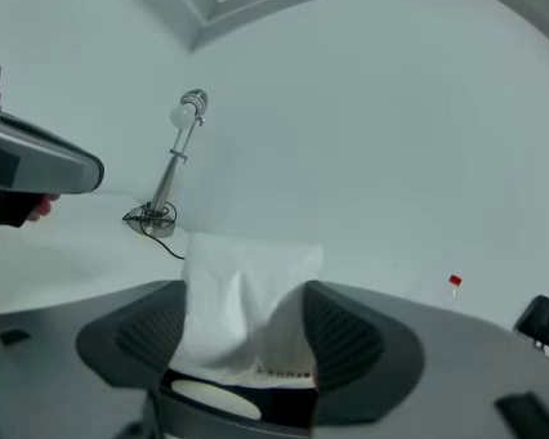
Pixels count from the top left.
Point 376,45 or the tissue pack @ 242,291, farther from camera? point 376,45
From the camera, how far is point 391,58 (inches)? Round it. 19 inches
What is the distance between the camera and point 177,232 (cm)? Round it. 59 centimeters
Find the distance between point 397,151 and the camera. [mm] 524 millimeters
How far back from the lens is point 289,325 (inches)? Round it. 4 inches
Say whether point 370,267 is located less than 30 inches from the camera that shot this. yes
